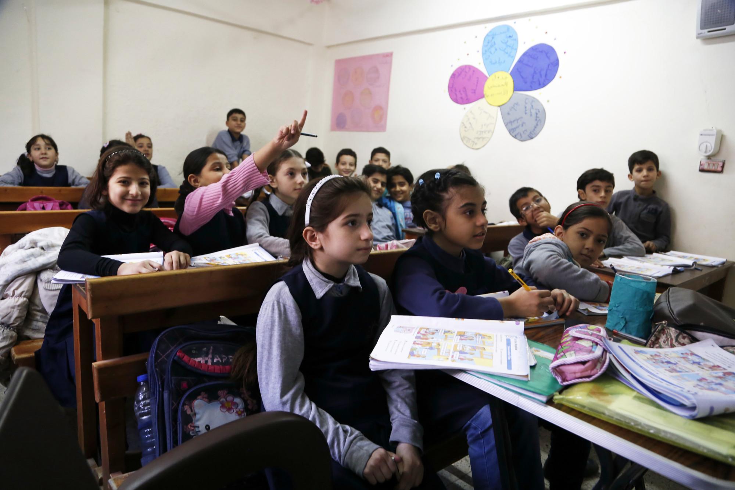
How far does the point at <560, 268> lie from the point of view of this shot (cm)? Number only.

190.0

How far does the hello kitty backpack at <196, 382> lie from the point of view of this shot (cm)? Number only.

143.2

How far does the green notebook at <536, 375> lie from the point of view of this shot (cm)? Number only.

117.8

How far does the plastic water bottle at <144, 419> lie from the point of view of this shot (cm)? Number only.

148.2

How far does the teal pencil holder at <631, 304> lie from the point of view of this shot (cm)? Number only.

145.0

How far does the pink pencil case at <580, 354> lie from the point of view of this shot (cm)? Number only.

115.4

